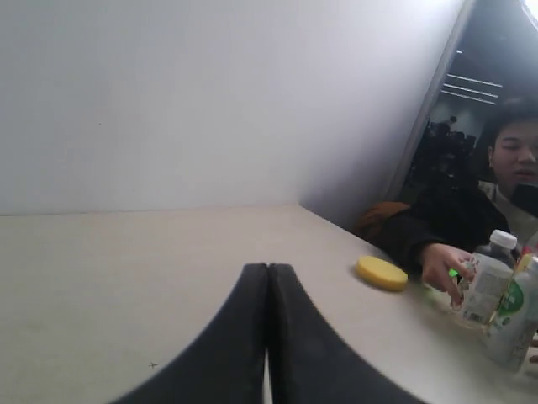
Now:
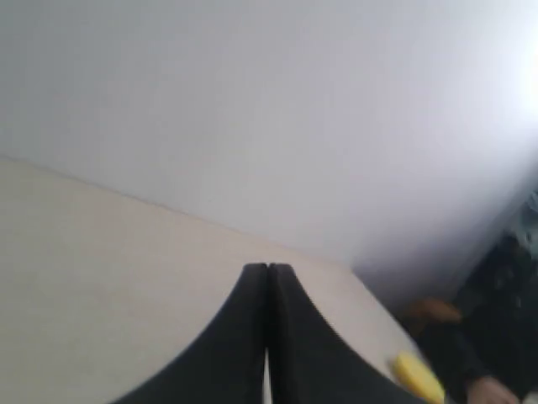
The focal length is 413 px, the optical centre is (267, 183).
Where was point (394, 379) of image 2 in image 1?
[358, 283]
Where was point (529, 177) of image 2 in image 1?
[434, 62]
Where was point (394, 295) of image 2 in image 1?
[343, 210]
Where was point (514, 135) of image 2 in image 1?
[409, 27]
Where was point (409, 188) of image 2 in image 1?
[328, 107]
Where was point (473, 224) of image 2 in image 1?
[397, 122]
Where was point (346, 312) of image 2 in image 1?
[302, 240]
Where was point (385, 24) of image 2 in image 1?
out of view
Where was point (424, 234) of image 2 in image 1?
[355, 146]
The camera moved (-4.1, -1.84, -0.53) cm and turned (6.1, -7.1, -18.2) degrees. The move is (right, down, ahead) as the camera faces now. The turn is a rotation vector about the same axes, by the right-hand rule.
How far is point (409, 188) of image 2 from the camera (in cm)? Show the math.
In image 1: (328, 107)
Lens distortion: small
Corrected for the turn = (328, 107) rotated by (-6.1, 7.1, 18.2) degrees = (394, 181)
Disparity in x = 394 − 409 = -15 px
Pixels from centre = 394 − 267 = 127 px
Depth = (focal length × move right − pixels from centre × move ahead) / disparity = (413 × (-4.1) − 127 × (-0.53)) / (-15) = (-1693.3 − (-67.31)) / (-15) = -1625.99 / (-15) = 108.4 cm
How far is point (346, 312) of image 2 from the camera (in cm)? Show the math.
In image 1: (302, 240)
Lens distortion: small
Corrected for the turn = (302, 240) rotated by (-6.1, 7.1, 18.2) degrees = (327, 303)
Disparity in x = 327 − 346 = -19 px
Pixels from centre = 327 − 267 = 60 px
Depth = (focal length × move right − pixels from centre × move ahead) / disparity = (413 × (-4.1) − 60 × (-0.53)) / (-19) = (-1693.3 − (-31.8)) / (-19) = -1661.5 / (-19) = 87.4 cm
